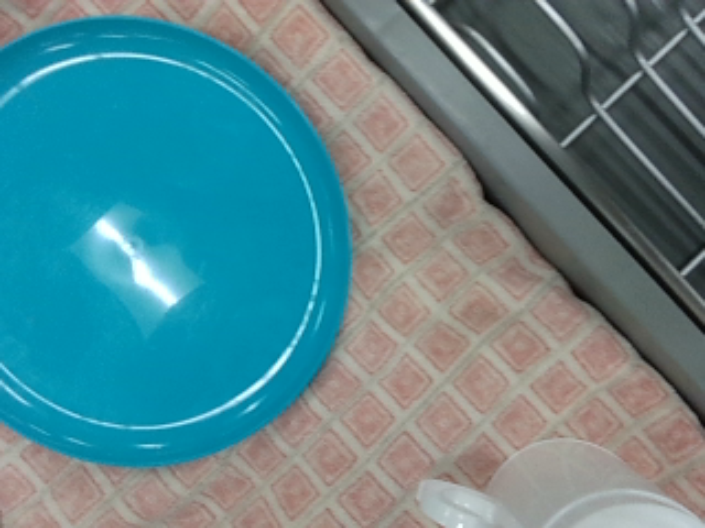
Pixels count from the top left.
- For this image, determine the depth of pixel (219, 91).
- approximately 26.9 centimeters
- Let me know the depth of pixel (113, 205).
- approximately 27.3 centimeters
- What depth would a depth sensor at the camera report for pixel (648, 227)?
- approximately 33.9 centimeters
